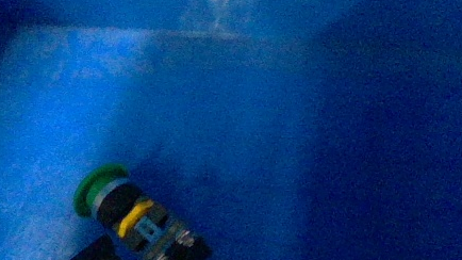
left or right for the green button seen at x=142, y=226 Left
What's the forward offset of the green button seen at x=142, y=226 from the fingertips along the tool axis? 3.7 in
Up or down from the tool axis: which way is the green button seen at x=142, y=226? Down
